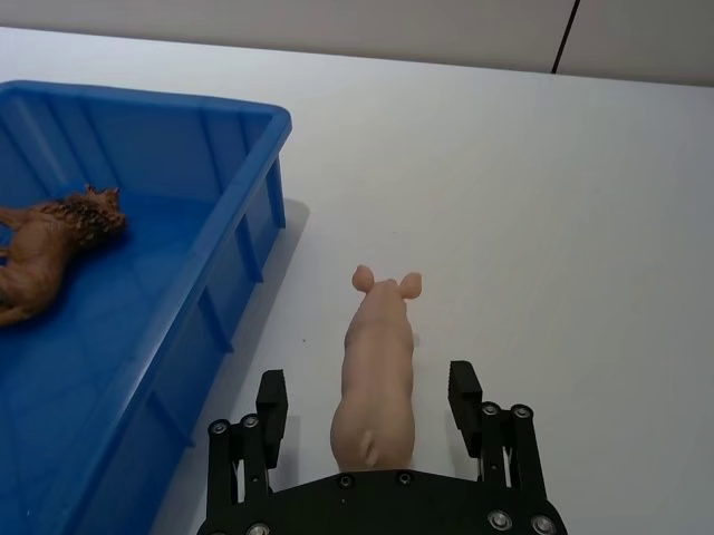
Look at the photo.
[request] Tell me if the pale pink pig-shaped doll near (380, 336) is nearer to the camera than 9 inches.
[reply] yes
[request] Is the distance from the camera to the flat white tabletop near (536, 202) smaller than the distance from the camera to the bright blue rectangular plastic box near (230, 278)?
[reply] no
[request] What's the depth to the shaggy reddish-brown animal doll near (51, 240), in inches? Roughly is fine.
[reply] about 9 inches
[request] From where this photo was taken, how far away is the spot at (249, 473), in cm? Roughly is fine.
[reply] about 13 centimeters
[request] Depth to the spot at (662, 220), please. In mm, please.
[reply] about 297 millimeters
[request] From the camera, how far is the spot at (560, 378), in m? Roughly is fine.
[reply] about 0.21 meters
